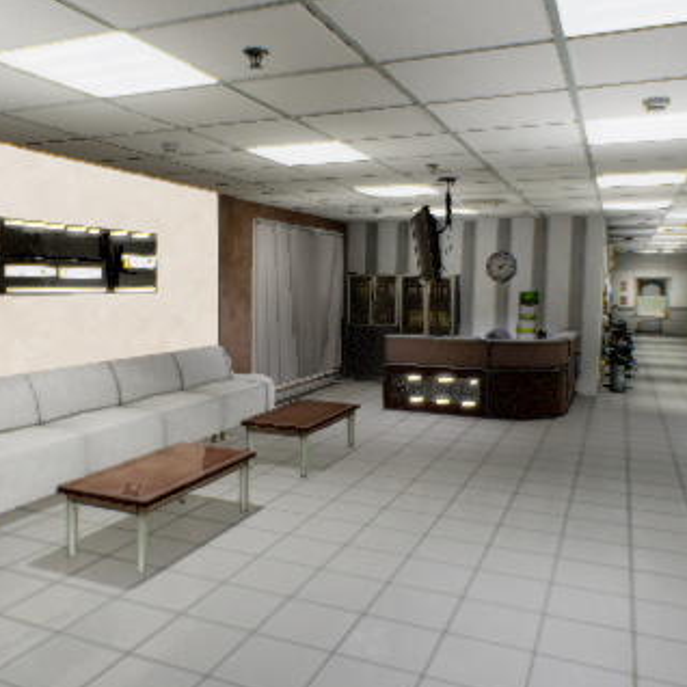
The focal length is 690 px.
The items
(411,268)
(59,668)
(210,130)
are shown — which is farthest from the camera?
(411,268)

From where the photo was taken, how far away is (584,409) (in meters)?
11.7

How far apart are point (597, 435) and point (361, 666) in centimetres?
687

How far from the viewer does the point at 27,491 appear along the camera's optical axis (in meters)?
5.63

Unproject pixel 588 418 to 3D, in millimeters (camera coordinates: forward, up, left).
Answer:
(10935, -1129, -3711)

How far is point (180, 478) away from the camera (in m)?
5.18

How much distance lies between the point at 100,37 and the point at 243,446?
226 inches

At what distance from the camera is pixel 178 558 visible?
5.01 m

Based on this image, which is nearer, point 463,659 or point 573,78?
point 463,659

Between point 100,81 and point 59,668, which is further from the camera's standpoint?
point 100,81

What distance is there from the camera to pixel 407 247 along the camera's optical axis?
14292mm

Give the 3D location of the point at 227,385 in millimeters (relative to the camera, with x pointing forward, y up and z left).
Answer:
(9136, -551, 1571)

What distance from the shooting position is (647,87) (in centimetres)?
456

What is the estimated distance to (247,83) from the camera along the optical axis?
435 cm

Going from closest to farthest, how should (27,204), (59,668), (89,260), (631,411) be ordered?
1. (59,668)
2. (27,204)
3. (89,260)
4. (631,411)

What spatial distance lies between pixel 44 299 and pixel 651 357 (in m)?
17.9

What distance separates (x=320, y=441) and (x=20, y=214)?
4452 millimetres

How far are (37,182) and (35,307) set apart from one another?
1261 mm

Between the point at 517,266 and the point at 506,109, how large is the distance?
8.74 metres

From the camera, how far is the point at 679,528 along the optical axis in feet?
19.9

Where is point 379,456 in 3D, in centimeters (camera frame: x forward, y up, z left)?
(817, -132, -39)

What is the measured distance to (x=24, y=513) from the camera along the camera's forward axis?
19.2 feet

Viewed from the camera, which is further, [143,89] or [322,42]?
[143,89]
